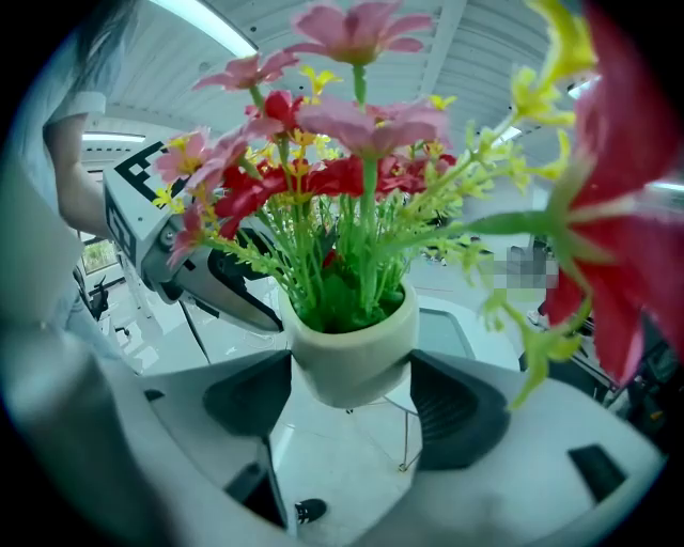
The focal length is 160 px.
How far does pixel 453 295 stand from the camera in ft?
6.968

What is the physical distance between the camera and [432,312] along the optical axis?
514mm

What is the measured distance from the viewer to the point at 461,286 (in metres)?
2.428

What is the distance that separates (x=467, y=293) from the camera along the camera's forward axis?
2.198m
